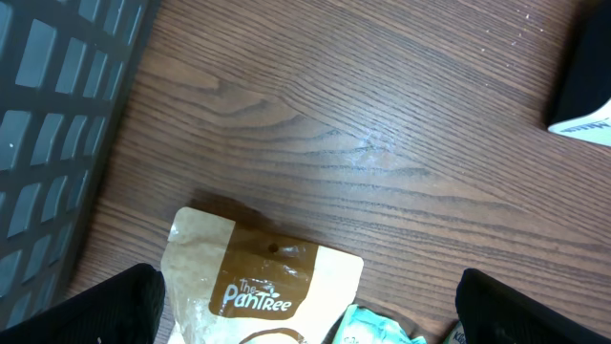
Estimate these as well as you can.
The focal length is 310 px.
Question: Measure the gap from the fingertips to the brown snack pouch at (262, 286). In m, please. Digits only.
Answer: 0.145

